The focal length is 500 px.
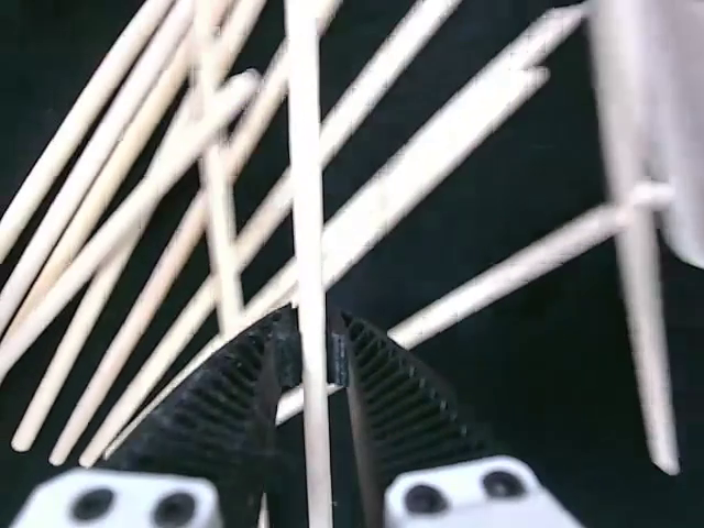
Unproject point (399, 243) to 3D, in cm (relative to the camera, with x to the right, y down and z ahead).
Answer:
(1.7, -0.4, 15.4)

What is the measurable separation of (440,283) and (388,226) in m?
0.03

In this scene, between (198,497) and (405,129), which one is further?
(405,129)

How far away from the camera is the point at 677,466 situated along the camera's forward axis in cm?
18.2

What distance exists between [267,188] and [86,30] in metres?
0.06

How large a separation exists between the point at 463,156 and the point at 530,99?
25 mm

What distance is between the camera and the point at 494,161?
150 millimetres

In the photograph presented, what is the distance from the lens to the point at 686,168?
0.15 m

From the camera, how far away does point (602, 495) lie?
0.599 feet

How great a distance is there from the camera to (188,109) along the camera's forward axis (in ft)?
0.46

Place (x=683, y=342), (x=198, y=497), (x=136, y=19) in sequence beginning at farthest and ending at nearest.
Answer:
(x=683, y=342) → (x=136, y=19) → (x=198, y=497)

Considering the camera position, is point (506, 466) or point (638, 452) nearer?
point (506, 466)

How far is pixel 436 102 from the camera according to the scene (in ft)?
0.47

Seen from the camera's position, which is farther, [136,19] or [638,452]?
[638,452]

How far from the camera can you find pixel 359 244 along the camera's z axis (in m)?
0.15

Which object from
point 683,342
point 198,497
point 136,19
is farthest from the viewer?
point 683,342

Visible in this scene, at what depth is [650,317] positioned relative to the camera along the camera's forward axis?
167 millimetres

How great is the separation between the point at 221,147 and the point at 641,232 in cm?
13.2

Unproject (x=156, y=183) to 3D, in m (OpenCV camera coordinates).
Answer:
(-0.053, -0.021, 0.142)

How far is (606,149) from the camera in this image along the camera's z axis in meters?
0.15

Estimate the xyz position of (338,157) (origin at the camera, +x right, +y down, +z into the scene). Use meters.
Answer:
(-0.002, -0.029, 0.146)

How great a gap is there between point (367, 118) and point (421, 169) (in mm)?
22

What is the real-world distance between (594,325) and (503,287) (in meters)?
0.04
